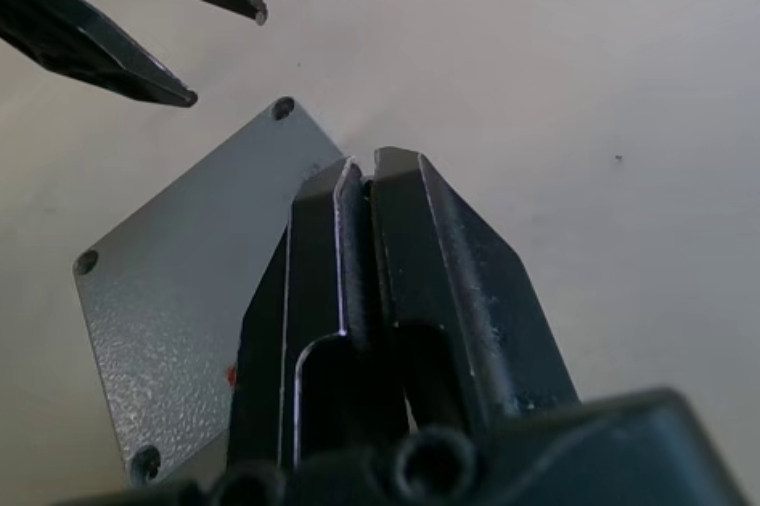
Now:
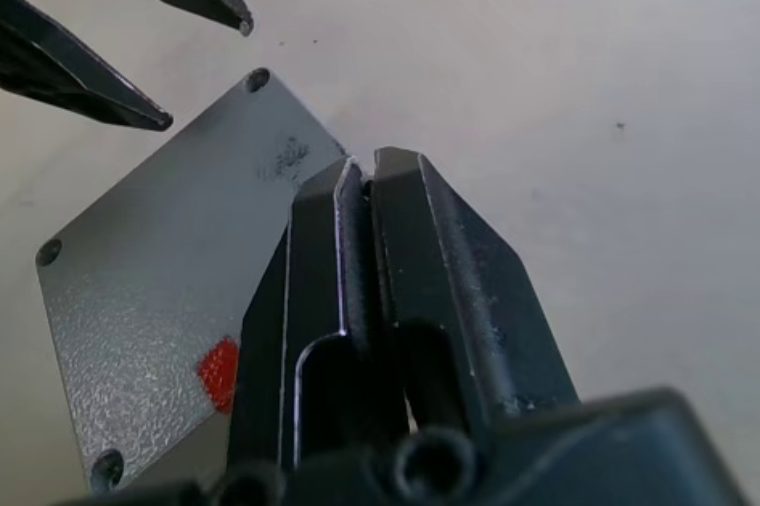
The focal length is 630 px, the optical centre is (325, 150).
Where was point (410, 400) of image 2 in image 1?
on the gripper
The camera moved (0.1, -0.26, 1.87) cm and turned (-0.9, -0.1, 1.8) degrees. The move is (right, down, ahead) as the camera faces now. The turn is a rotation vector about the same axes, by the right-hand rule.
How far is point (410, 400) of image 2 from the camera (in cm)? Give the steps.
Match in image 1: it moves with the camera, so can't triangulate
Estimated depth ≈ 6.6 cm
